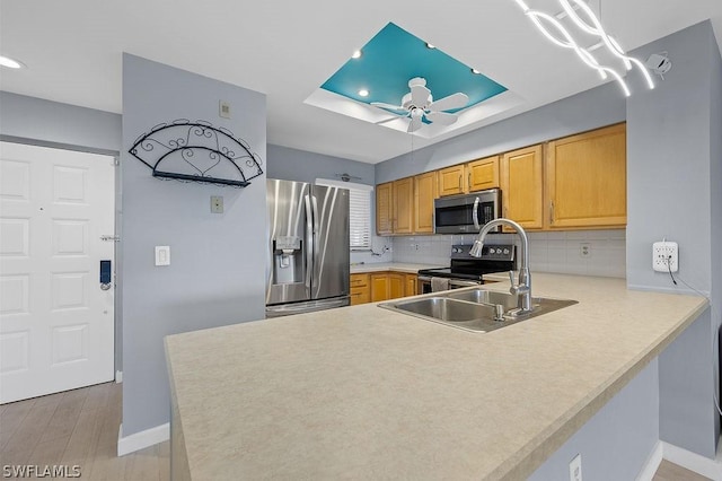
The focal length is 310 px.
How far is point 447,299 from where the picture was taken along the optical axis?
165cm

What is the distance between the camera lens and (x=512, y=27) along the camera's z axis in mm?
1702

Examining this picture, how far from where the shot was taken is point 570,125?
2.49 metres

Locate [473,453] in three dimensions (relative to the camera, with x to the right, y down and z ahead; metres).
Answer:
(0.17, 0.31, 0.46)

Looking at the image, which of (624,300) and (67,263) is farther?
(67,263)

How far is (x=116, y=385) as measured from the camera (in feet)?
9.11

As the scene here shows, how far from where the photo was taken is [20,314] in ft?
8.16

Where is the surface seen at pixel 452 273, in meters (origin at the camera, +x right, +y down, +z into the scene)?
(0.93, 0.34, 3.13)

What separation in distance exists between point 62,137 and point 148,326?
1911 mm

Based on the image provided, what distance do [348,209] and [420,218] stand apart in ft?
3.59

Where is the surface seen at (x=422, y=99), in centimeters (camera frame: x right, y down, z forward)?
(45, -103, 227)

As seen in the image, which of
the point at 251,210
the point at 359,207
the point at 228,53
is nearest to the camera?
the point at 228,53

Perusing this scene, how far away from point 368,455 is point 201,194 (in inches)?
85.2

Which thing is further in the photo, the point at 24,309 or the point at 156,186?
the point at 24,309

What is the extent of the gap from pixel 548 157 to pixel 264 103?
2387 mm

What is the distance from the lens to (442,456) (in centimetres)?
45

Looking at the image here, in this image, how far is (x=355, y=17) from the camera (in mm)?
1614

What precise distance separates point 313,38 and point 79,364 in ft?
10.7

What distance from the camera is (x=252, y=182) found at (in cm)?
238

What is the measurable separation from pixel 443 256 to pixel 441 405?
359 cm

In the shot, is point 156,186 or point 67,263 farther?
point 67,263

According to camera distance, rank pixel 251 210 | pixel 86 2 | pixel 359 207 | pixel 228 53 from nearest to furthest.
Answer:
pixel 86 2 < pixel 228 53 < pixel 251 210 < pixel 359 207

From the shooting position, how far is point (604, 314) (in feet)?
4.16
